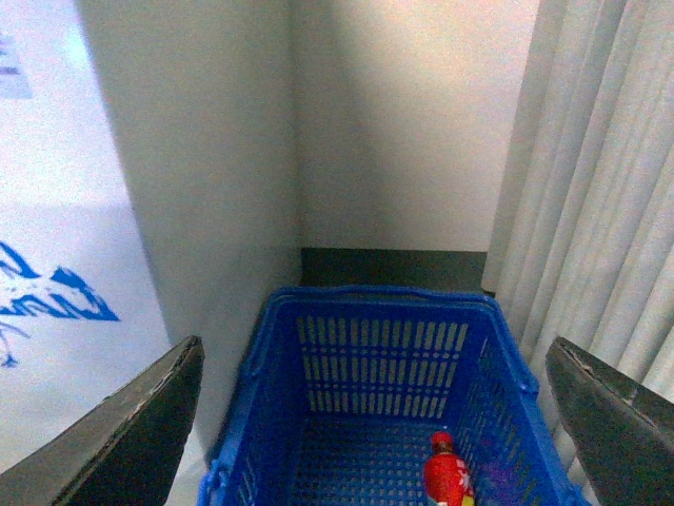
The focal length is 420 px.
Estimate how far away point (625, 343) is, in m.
0.454
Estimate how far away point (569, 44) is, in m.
0.521
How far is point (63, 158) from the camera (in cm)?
22.3
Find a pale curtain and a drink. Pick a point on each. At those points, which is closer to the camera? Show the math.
Pale curtain: pixel (590, 179), depth ≈ 51.8 cm
Drink: pixel (448, 477), depth ≈ 59.3 cm
Comparison: 51.8 < 59.3
Closer to the camera: pale curtain
